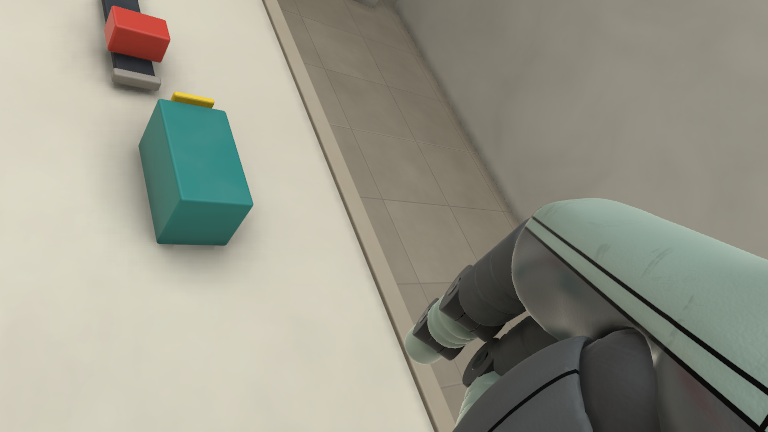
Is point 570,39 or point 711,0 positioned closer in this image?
point 711,0

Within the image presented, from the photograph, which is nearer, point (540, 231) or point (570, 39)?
point (540, 231)

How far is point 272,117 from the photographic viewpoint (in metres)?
0.531

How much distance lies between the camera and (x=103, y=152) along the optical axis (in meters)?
0.395

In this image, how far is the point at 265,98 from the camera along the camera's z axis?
543 millimetres

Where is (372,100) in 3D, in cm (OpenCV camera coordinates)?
(-4.5, -45.7, 221.2)

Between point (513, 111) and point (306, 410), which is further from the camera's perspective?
point (513, 111)

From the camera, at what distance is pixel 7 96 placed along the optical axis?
0.379 m

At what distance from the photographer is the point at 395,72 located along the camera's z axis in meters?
2.485

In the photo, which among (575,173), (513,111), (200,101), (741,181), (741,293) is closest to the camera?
(741,293)

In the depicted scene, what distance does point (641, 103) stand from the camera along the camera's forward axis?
6.292ft

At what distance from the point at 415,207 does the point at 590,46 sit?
2.962ft

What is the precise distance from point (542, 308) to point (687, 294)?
4.5cm

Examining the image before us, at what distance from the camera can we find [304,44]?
217.8 centimetres

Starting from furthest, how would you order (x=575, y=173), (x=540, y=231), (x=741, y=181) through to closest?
(x=575, y=173) → (x=741, y=181) → (x=540, y=231)

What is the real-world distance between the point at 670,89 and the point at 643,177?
299 mm

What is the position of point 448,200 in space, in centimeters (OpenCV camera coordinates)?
(23.9, -5.8, 207.5)

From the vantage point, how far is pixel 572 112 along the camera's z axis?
2116mm

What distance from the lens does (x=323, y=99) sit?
2013 millimetres

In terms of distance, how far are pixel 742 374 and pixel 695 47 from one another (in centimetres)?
205.2

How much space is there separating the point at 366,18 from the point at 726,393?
9.098 ft

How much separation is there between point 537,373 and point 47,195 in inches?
13.88

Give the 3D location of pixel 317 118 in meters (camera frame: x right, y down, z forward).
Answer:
(-0.067, -0.098, 0.563)
